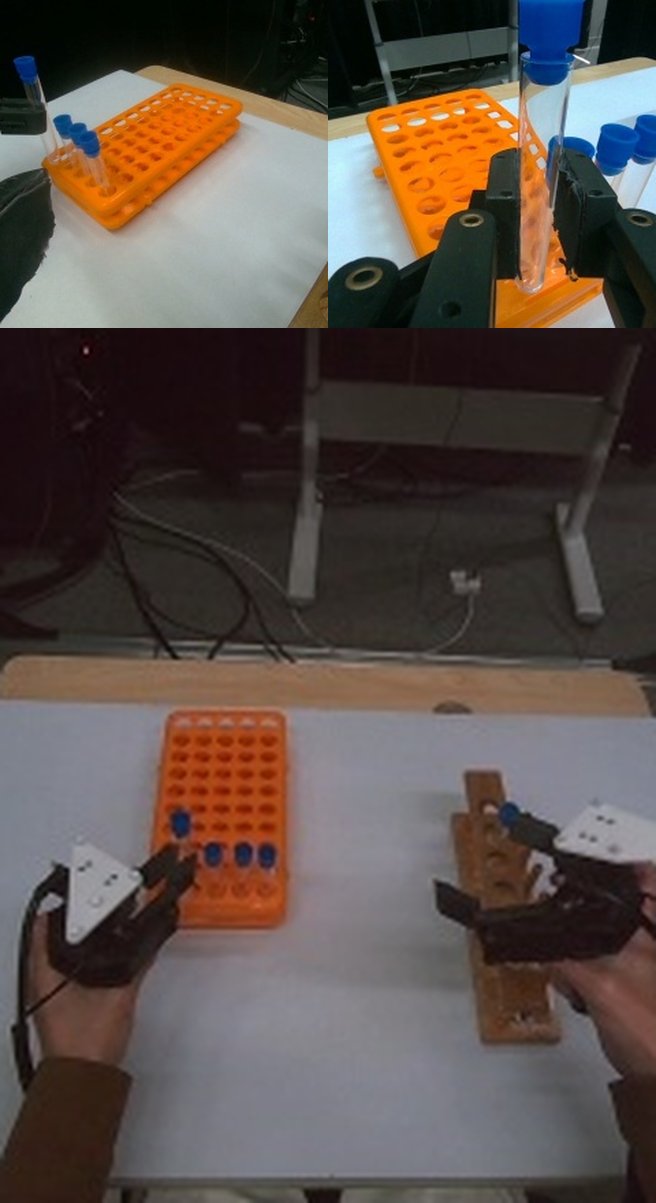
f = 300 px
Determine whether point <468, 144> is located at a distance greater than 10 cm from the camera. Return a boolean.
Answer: True
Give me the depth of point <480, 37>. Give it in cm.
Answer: 168.5 cm.
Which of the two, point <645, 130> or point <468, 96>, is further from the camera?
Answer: Point <468, 96>.
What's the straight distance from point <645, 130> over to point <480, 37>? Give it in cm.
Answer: 171.4 cm.
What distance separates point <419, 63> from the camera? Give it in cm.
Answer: 164.6 cm.
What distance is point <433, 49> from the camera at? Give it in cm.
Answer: 163.1 cm.
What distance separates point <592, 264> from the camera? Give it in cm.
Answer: 7.9 cm.
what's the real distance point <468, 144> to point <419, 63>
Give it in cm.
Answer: 154.5 cm.
